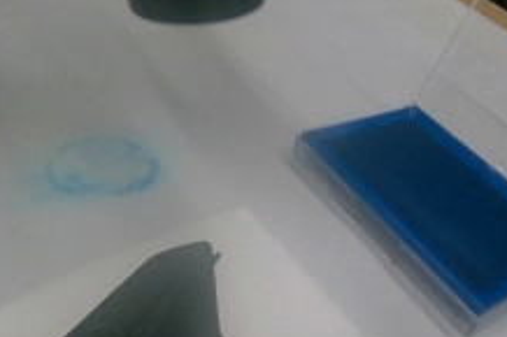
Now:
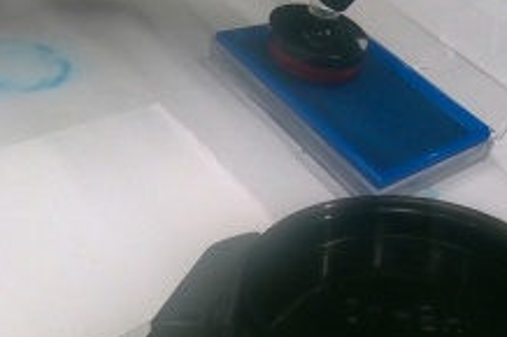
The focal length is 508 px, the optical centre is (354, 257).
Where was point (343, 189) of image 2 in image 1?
[439, 313]
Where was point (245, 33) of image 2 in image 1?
[331, 131]
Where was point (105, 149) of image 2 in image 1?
hidden
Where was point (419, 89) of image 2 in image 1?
[506, 194]
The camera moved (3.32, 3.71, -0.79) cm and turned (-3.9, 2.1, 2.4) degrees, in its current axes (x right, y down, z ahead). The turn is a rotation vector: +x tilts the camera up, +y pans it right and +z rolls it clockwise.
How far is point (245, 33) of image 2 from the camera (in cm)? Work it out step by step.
In image 1: (331, 131)
Lens distortion: small
Corrected for the turn = (331, 131) rotated by (3.9, -2.1, -2.4) degrees = (306, 95)
Shift in y = 95 - 33 = 62 px
Pixels from centre = 95 - 257 = -162 px
Depth = (focal length × move down - pixels from centre × move ahead) / shift = (508 × 3.71 - (-162) × (-0.79)) / 62 = (1884.68 - 127.98) / 62 = 1756.7 / 62 = 28.3 cm
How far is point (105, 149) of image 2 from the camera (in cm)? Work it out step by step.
In image 1: hidden, so can't triangulate
Depth ≈ 21.8 cm
